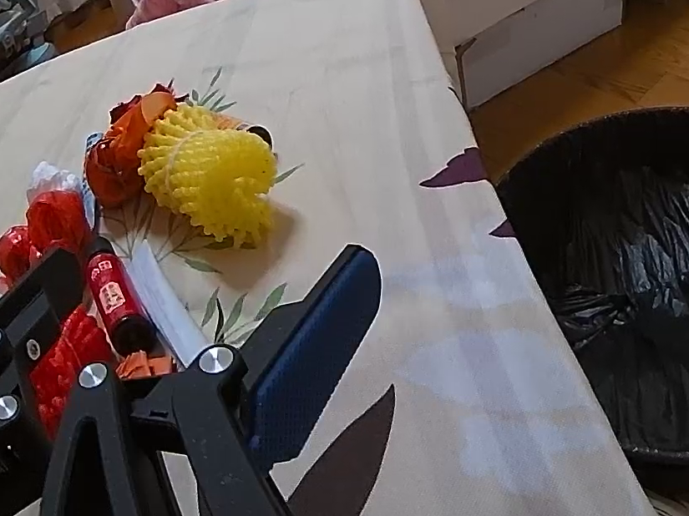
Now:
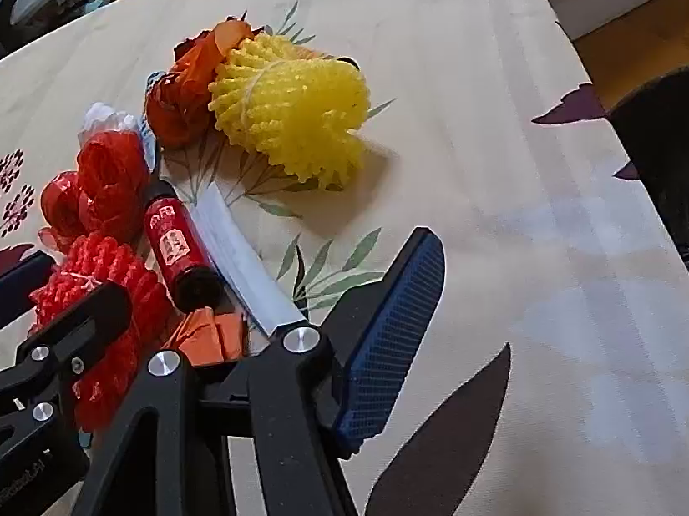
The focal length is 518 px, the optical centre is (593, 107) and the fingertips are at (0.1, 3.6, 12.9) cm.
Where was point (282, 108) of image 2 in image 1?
[199, 176]
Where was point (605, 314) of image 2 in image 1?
[479, 361]
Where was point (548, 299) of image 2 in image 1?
[429, 347]
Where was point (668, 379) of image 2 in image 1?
[535, 419]
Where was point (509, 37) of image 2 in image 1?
[407, 104]
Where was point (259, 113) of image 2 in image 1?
[180, 180]
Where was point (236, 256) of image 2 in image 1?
[166, 307]
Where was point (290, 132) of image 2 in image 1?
[206, 197]
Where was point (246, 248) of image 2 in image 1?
[174, 299]
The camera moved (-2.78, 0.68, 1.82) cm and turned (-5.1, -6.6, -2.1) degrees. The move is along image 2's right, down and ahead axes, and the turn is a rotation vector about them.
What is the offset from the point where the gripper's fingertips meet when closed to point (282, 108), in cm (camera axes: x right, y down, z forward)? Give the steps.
In image 1: (199, 176)
Lens distortion: too large to triangulate
Depth by eye ~ 16.6 cm
Right of the camera ~ -11.5 cm
Down from the camera ~ 0.1 cm
Offset = (right, down, depth) - fingertips = (-11.5, 0.1, 16.6) - (0.1, 3.6, 12.9) = (-11.6, -3.5, 3.7) cm
If I closed now, would that point be between the fingertips? no
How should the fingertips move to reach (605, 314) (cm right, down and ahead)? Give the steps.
In image 1: (479, 361)
Lens distortion: too large to triangulate
Depth by eye ~ 15.7 cm
Right of the camera ~ 0.4 cm
Down from the camera ~ 6.7 cm
Offset = (right, down, depth) - fingertips = (0.4, 6.7, 15.7) - (0.1, 3.6, 12.9) = (0.3, 3.1, 2.8) cm
If I closed now, would that point be between the fingertips? no
